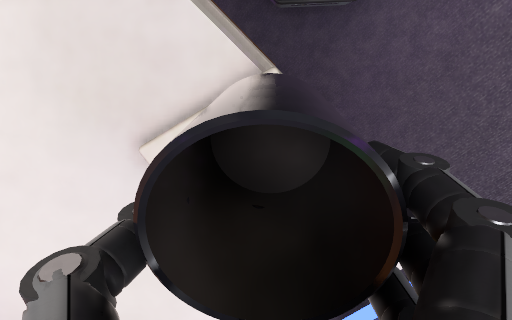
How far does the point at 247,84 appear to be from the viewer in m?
0.124

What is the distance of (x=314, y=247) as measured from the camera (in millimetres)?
133

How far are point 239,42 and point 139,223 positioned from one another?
27.2 cm

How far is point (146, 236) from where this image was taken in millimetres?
92

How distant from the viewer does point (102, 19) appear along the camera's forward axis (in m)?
0.263

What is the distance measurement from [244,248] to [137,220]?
0.068 metres

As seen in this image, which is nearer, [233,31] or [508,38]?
[233,31]

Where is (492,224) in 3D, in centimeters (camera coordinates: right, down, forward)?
(5.5, 1.5, 6.3)

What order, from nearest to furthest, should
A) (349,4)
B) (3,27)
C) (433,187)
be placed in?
(433,187), (3,27), (349,4)

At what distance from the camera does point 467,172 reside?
1.128 meters

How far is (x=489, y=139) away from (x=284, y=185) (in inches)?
49.81

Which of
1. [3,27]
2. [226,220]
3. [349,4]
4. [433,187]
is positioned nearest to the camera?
[433,187]

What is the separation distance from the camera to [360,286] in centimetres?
9.9

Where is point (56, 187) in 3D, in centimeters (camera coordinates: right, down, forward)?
(-25.9, 3.6, 34.9)

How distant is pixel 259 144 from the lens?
0.579 ft

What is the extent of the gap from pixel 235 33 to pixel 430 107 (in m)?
1.001

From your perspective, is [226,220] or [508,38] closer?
[226,220]

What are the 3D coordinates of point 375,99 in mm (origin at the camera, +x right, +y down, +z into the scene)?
(458, -232, 1027)

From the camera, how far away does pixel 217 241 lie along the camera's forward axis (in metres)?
0.136

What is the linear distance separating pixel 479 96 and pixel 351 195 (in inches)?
47.36

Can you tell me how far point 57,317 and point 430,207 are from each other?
10.4 centimetres

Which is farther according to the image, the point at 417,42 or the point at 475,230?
the point at 417,42

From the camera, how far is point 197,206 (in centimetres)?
13.8
